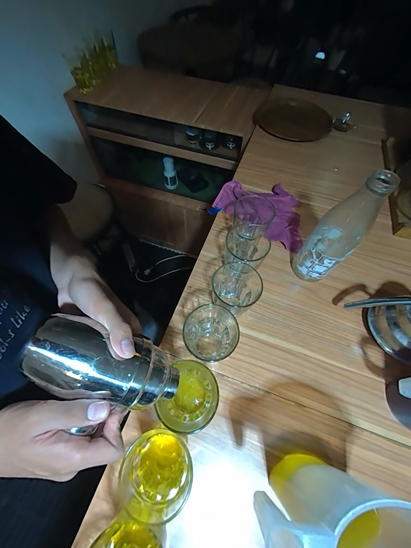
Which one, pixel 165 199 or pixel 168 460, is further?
pixel 165 199

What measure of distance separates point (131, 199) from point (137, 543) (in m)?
1.399

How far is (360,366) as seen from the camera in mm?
442

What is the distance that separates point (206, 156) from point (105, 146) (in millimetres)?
889

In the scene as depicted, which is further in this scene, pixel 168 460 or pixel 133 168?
pixel 133 168

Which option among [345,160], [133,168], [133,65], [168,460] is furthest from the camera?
[133,168]

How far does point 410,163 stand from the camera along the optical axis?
683 millimetres

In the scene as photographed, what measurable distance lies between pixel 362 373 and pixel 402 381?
0.289ft

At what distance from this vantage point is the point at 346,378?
1.413 feet

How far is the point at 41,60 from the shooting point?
2.977 ft

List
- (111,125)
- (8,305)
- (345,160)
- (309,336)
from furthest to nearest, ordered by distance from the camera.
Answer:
(111,125) > (345,160) > (309,336) > (8,305)

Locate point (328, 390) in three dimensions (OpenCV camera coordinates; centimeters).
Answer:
(23.7, 22.4, 42.0)

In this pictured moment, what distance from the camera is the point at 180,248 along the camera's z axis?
5.642ft

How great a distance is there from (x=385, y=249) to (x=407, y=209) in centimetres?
15.0

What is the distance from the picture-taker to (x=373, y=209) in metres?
0.354

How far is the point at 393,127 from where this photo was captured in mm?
844

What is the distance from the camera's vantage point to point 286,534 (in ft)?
0.629

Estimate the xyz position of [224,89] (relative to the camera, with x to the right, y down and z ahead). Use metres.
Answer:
(0.089, -0.867, 1.027)

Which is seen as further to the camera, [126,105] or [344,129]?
[126,105]

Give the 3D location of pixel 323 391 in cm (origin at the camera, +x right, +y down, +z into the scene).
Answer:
(22.6, 22.5, 41.8)

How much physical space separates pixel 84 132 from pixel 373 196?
1330 millimetres

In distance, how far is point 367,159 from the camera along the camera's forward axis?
0.690 meters

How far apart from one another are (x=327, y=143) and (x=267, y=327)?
769mm
